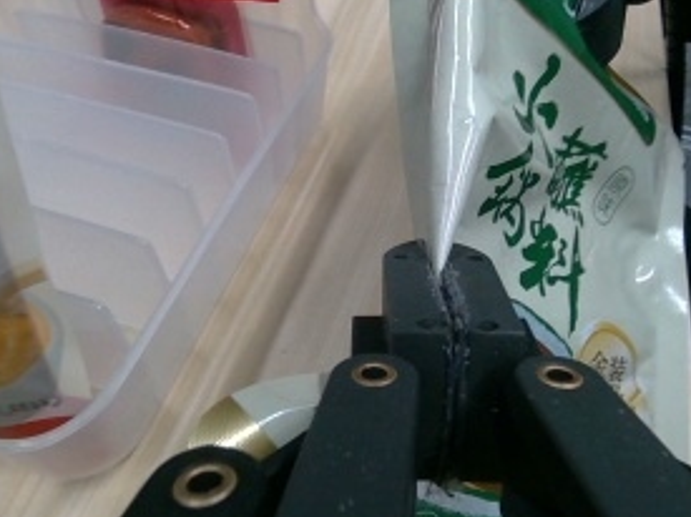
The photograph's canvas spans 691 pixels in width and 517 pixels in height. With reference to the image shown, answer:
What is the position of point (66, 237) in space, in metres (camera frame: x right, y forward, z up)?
(-0.120, 0.245, 0.009)

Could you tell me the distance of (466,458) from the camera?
0.261ft

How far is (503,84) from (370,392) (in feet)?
0.256

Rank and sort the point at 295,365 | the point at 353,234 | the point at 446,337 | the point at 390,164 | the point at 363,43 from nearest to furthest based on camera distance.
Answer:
the point at 446,337 < the point at 295,365 < the point at 353,234 < the point at 390,164 < the point at 363,43

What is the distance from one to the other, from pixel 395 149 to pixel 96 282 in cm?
15.8

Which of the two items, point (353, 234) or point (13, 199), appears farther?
point (353, 234)

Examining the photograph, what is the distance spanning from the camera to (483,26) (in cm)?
10.9

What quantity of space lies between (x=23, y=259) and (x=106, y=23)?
0.577 ft

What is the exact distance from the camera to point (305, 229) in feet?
0.840

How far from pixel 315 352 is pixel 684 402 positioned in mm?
143

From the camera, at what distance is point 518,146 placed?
116 mm

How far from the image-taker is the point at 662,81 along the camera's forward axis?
1.091 ft

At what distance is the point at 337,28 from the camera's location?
36.6 centimetres

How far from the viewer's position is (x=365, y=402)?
0.212 feet

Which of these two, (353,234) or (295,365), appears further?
(353,234)

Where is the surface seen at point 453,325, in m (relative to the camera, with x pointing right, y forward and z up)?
(0.016, 0.080, -0.010)

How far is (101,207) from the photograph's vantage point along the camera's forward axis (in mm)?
261

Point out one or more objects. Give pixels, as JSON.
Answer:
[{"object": "pouch", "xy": [556, 166]}]
